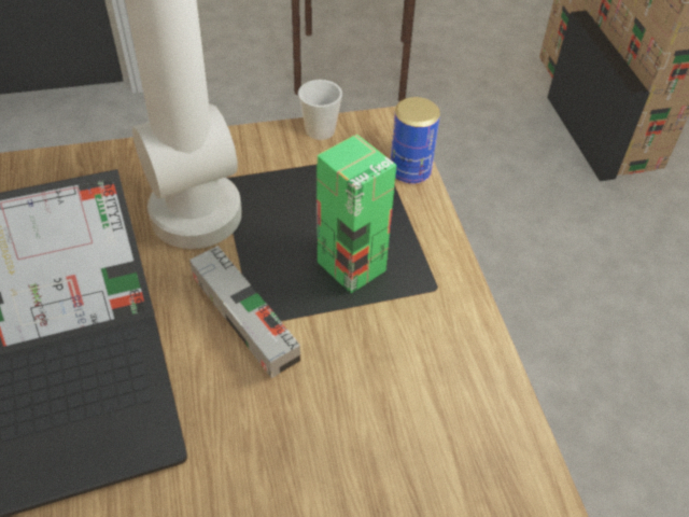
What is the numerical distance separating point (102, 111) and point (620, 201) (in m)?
1.794

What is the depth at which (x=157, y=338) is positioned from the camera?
0.975 metres

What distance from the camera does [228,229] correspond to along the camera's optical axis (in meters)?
1.094

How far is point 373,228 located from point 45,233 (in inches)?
15.70

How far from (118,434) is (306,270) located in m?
0.330

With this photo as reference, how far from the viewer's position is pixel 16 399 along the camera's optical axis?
914 mm

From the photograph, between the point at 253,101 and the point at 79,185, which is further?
the point at 253,101

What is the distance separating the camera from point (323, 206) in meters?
0.981

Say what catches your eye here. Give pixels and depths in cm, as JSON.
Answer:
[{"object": "box", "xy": [353, 211], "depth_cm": 92.5}, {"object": "laptop", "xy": [32, 351], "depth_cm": 95.9}, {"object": "can", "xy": [415, 139], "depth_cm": 111.4}]

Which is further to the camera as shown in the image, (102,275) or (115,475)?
(102,275)

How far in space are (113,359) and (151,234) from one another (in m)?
0.221

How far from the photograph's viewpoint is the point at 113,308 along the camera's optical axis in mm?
980

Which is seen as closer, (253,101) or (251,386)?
(251,386)

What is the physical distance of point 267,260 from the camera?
1080 mm

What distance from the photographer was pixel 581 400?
1.994 m

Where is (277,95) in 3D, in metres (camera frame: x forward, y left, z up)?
(2.798, 0.245, 0.593)

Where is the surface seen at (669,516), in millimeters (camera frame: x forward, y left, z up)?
(1793, -767, -610)

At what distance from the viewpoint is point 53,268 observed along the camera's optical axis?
0.948 meters
